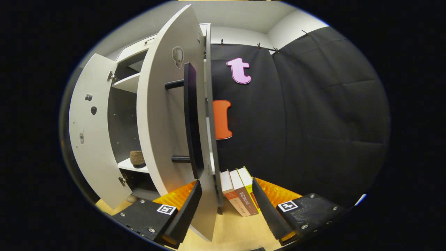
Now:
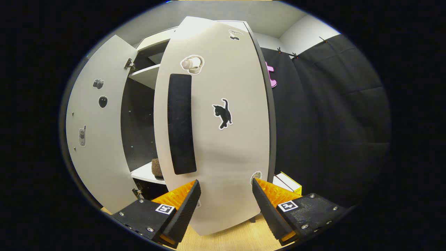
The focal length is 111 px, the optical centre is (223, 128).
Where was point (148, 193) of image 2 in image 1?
[133, 182]
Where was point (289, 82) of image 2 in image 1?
[265, 78]
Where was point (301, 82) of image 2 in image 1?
[280, 77]
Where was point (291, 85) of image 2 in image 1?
[267, 81]
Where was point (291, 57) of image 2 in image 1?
[271, 52]
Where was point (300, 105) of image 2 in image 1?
[276, 101]
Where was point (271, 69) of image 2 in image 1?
[247, 65]
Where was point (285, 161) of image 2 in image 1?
[260, 156]
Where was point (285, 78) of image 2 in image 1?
[262, 73]
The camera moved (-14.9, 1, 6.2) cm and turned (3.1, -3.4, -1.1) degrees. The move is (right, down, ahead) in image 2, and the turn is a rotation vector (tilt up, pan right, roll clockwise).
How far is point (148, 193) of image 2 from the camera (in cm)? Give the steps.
Same point in image 1: (133, 182)
Lens distortion: too large to triangulate
Depth by eye ≈ 37.2 cm
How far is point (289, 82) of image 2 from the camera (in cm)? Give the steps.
Same point in image 1: (265, 78)
Lens distortion: too large to triangulate
Depth by eye ≈ 77.3 cm
